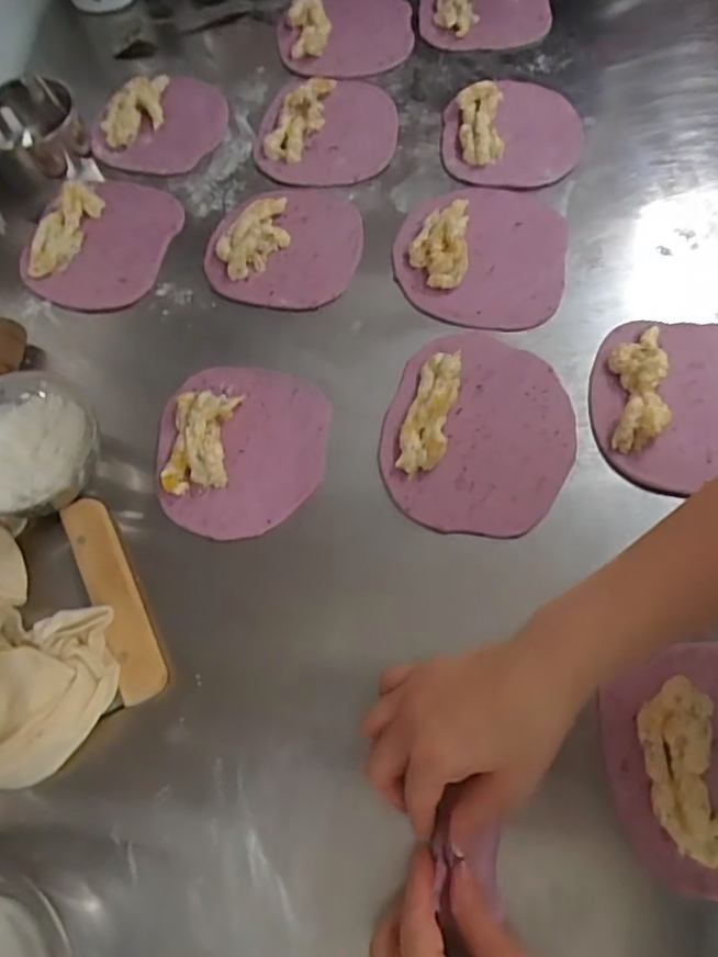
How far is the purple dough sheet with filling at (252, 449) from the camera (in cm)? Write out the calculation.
Edge pixels: (156, 454), (326, 454)
Physical size ≈ 12.8 cm
Size in the image = 326 - 156 = 170 px
Focal length ≈ 650 px
Depth = focal length · physical size / size in the image = 650 · 12.8 / 170 = 48.9 cm
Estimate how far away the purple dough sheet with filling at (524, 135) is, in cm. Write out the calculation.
Edge pixels: (441, 134), (583, 134)
Physical size ≈ 13.2 cm
Size in the image = 583 - 441 = 142 px
Depth = focal length · physical size / size in the image = 650 · 13.2 / 142 = 60.4 cm
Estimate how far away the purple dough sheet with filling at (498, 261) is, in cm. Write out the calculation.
Edge pixels: (392, 259), (566, 259)
Physical size ≈ 14.7 cm
Size in the image = 566 - 392 = 174 px
Depth = focal length · physical size / size in the image = 650 · 14.7 / 174 = 54.9 cm
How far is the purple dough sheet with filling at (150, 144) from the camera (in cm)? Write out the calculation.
Edge pixels: (95, 126), (228, 125)
Physical size ≈ 13.1 cm
Size in the image = √((228 - 95)² + (126 - 125)²) = 133 px
Depth = focal length · physical size / size in the image = 650 · 13.1 / 133 = 64.0 cm
